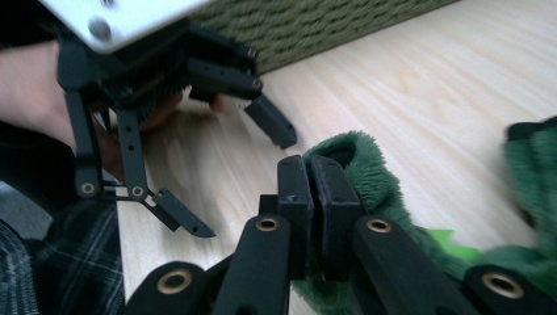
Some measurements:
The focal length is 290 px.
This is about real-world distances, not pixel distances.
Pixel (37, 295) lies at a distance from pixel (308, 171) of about 211 millimetres.
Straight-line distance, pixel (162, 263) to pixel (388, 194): 139 millimetres.
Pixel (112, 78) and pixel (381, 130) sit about 175 millimetres from each other.
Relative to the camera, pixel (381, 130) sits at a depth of 209 millimetres.
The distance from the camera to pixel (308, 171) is 108 millimetres.
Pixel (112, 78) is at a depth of 148 millimetres.
